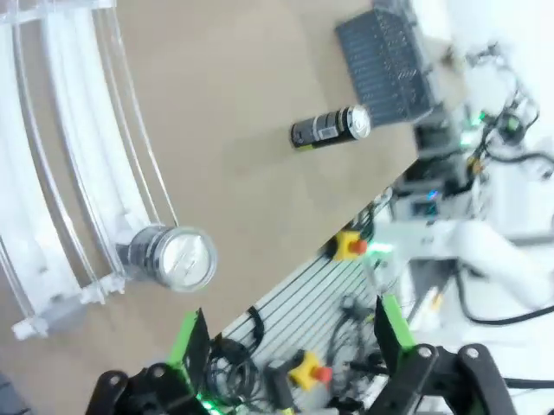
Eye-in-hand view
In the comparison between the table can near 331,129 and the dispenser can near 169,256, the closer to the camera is the dispenser can.
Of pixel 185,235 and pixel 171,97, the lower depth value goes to pixel 185,235.
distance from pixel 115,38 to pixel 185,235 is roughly 30.4 cm
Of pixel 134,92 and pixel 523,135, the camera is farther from pixel 523,135.
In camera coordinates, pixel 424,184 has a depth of 268.5 cm.
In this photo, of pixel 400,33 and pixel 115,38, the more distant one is pixel 400,33.
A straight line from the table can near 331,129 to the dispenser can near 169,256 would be 35.7 cm long.
